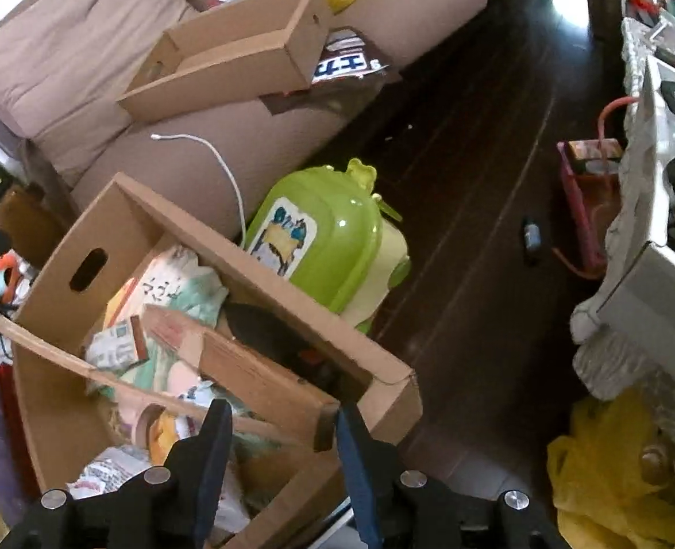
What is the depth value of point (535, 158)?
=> 0.787 m
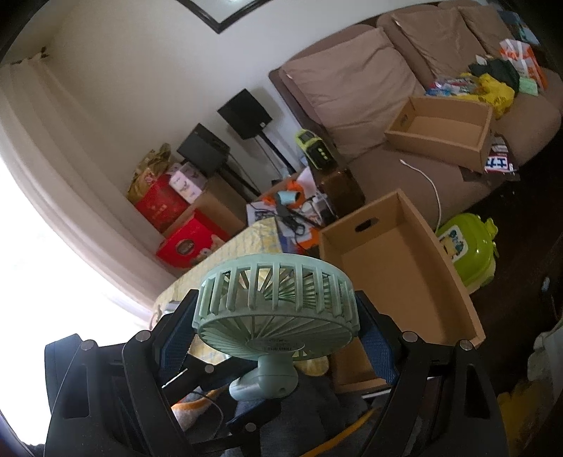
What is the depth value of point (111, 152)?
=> 0.936 m
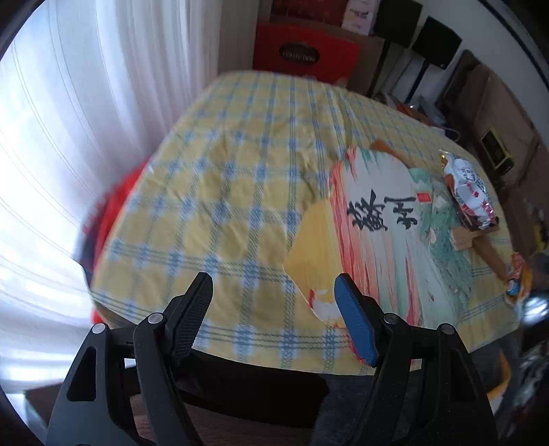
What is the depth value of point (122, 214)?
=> 0.155 m
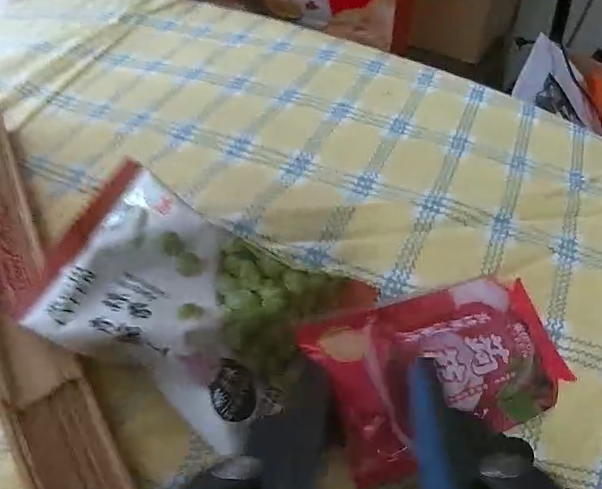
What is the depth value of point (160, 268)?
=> 0.131 m
